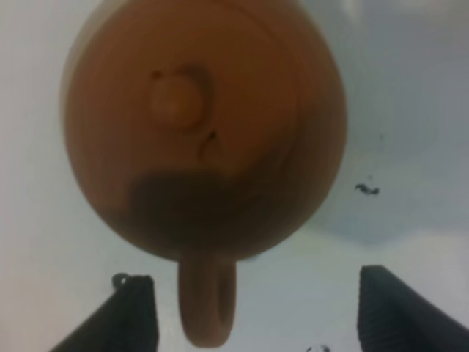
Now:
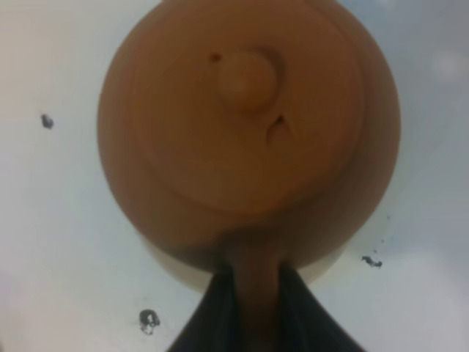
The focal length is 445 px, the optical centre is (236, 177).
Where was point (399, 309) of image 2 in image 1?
[403, 238]
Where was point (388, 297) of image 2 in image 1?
[390, 226]
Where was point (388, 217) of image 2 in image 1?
[383, 136]
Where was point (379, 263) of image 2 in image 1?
[376, 190]
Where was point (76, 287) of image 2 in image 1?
[37, 259]
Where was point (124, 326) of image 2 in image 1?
[98, 294]
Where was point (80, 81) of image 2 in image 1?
[1, 19]
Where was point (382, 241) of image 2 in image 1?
[378, 164]
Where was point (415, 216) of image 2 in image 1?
[414, 131]
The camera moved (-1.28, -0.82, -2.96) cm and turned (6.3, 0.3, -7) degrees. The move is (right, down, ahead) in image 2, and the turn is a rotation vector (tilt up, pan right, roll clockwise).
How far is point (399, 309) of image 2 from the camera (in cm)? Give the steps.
Match in image 1: (403, 238)
Lens distortion: small
Corrected for the turn = (403, 238) rotated by (-6.3, -0.3, 7) degrees = (392, 309)
Disparity in x = 392 - 399 = -7 px, too small to triangulate
Depth: about 20.7 cm
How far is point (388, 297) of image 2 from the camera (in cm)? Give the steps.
Match in image 1: (390, 226)
Lens distortion: small
Corrected for the turn = (390, 226) rotated by (-6.3, -0.3, 7) degrees = (380, 295)
Disparity in x = 380 - 388 = -8 px, too small to triangulate
Depth: about 20.7 cm
